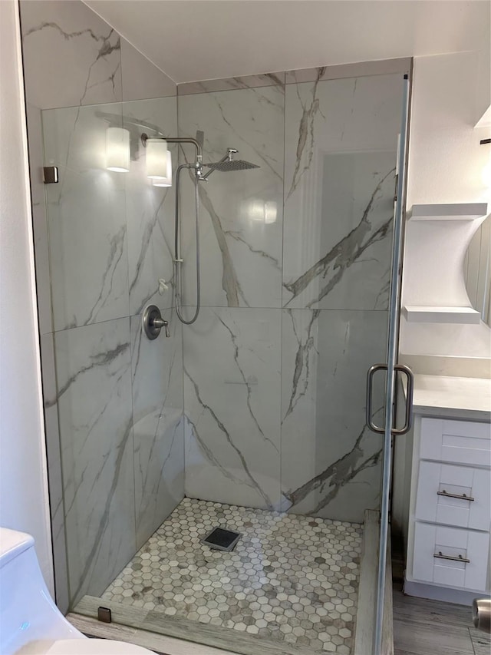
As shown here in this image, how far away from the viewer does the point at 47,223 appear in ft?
5.16

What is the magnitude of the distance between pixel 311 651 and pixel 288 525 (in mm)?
726

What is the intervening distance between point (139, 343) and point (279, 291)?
0.74 m

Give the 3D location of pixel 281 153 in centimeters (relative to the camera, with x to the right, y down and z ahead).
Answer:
(17, -85, 212)

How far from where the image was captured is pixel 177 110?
7.21ft

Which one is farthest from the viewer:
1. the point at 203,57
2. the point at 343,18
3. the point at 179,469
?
the point at 179,469

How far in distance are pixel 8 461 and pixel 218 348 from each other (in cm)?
114

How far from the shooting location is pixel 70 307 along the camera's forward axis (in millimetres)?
1677

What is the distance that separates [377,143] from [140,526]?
2.11 m

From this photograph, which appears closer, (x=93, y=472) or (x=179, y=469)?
(x=93, y=472)

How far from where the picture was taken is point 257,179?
2.12 m

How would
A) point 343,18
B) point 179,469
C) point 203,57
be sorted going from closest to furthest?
point 343,18, point 203,57, point 179,469

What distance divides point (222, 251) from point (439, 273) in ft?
3.59

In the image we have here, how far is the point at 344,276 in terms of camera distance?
2082 millimetres

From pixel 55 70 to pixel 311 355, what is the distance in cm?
162

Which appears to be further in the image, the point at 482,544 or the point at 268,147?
the point at 268,147

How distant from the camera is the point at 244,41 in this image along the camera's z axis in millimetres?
1888

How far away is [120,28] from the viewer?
70.5 inches

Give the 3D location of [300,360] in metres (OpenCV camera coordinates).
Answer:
(0.28, 0.17, 2.24)

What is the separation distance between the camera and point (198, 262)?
87.9 inches

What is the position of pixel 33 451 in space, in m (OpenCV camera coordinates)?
(-0.76, 0.44, 1.55)

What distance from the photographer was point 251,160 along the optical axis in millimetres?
2113
